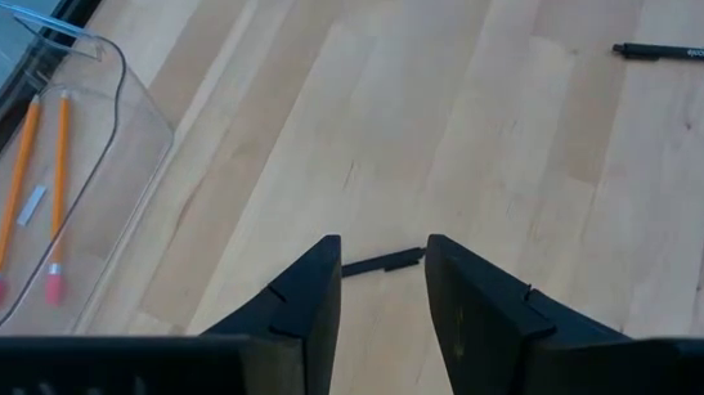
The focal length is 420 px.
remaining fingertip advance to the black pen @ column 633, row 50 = 319 mm.
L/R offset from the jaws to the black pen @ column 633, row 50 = 265 mm to the right.
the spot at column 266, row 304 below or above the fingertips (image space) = Below.
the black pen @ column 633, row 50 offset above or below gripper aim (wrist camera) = 45 mm up.
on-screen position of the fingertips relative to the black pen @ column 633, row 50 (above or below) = Below.
